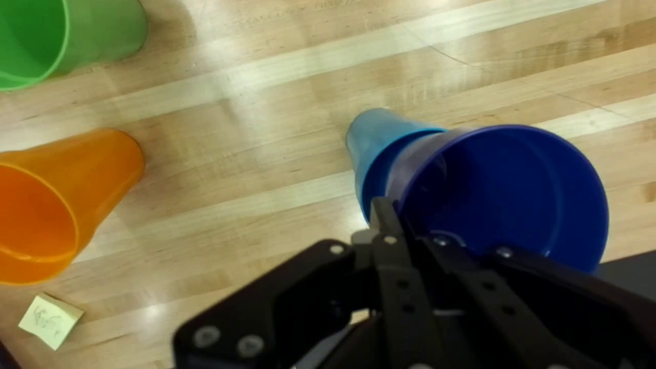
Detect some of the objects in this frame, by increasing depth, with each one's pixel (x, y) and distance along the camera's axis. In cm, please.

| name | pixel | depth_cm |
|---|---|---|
| green cup | [40, 40] | 27.6 |
| orange cup | [55, 196] | 31.7 |
| yellow sticky note | [48, 318] | 42.2 |

